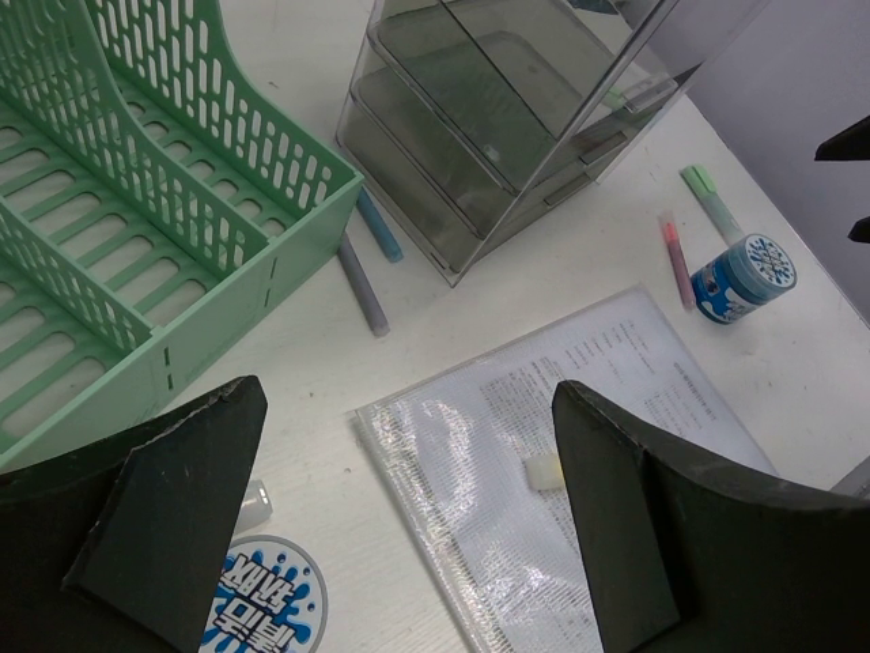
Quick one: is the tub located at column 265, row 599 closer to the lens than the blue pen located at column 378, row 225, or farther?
closer
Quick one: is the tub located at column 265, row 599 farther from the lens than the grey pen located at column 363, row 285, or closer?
closer
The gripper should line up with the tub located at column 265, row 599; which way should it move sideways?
left
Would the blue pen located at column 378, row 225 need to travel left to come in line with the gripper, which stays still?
nope
